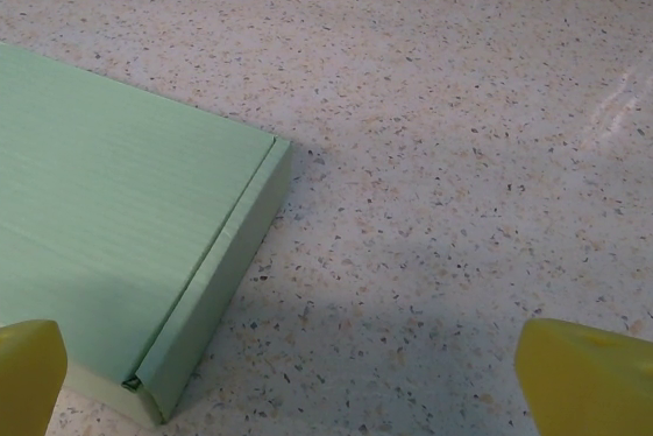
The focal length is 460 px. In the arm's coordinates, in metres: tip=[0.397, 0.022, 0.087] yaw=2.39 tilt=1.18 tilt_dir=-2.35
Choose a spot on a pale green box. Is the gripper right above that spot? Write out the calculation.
Pale green box: pixel (85, 201)
Spot straight below the gripper: (271, 430)
Offset right in the image ≈ -0.066 m
Offset up in the image ≈ 0.059 m
Image right, in the arm's axes = (cos(yaw), sin(yaw)) = (cos(2.39), sin(2.39)) = (-0.731, 0.683)
Image up, in the arm's axes = (-sin(yaw), cos(yaw)) = (-0.683, -0.731)
Move = offset right * image right + offset up * image up = -0.066 * (-0.731, 0.683) + 0.059 * (-0.683, -0.731) = (0.008, -0.088) m
Goal = tip + move = (0.397, 0.022) + (0.008, -0.088) = (0.405, -0.066) m
Distance to move = sqrt(0.008^2 + (-0.088)^2) = 0.088 m
Lined up (within 0.02 m)? 0.088 >= 0.02, so no
